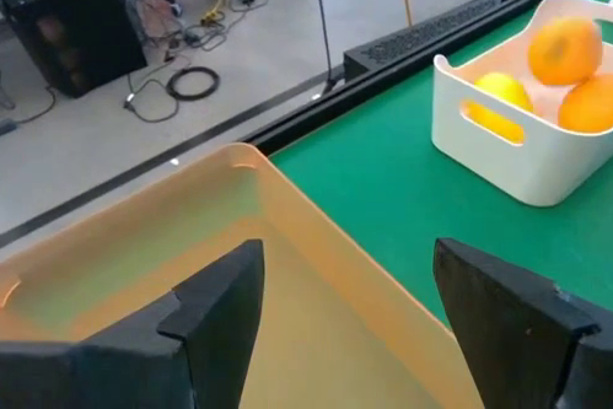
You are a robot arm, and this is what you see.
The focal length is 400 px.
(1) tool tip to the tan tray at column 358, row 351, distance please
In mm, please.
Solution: 161 millimetres
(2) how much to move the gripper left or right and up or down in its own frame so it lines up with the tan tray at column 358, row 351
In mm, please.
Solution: right by 19 millimetres, down by 123 millimetres
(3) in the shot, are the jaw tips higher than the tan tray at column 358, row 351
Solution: yes
